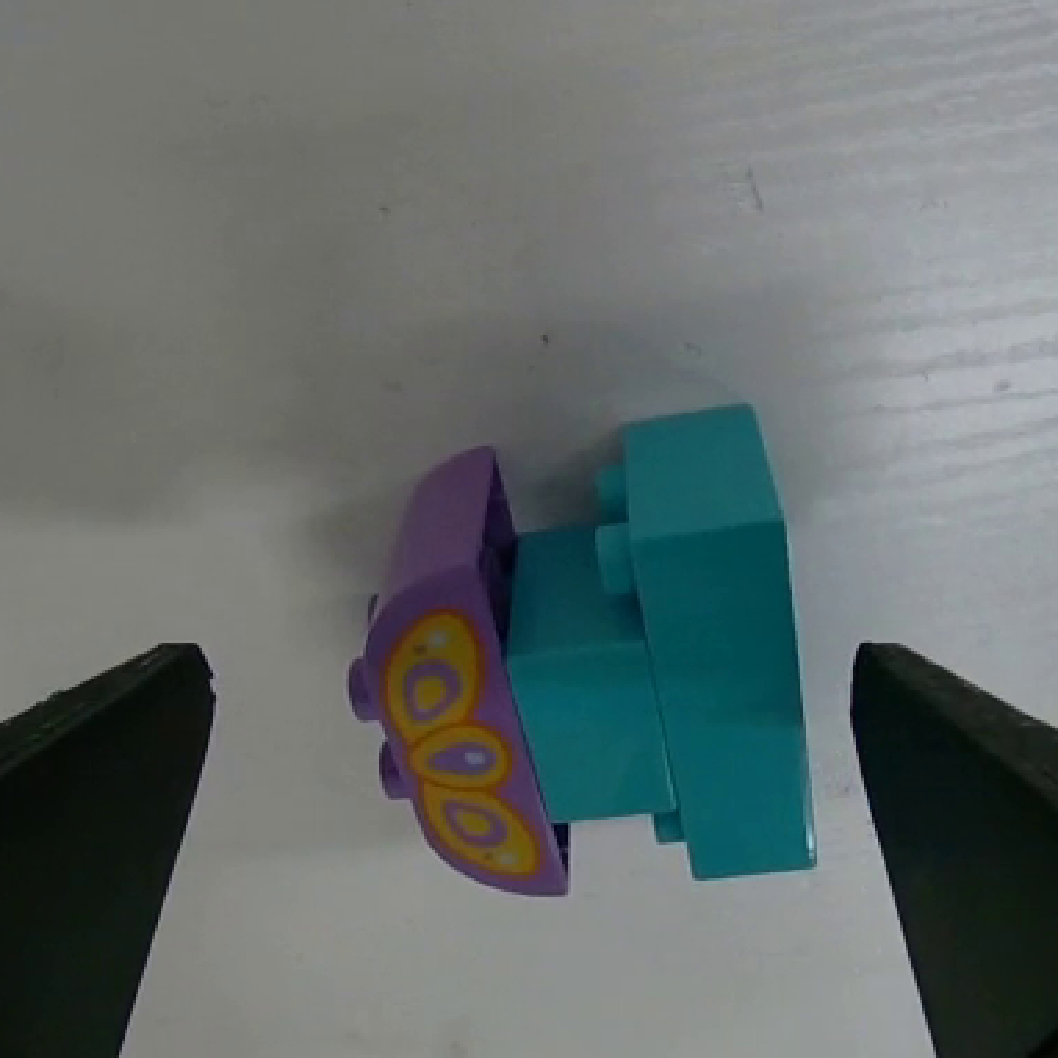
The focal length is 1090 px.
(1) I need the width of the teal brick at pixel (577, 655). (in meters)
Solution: 0.018 meters.
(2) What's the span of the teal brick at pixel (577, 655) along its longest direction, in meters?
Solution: 0.041 meters.
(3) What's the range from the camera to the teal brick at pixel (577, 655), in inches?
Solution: 5.5 inches.
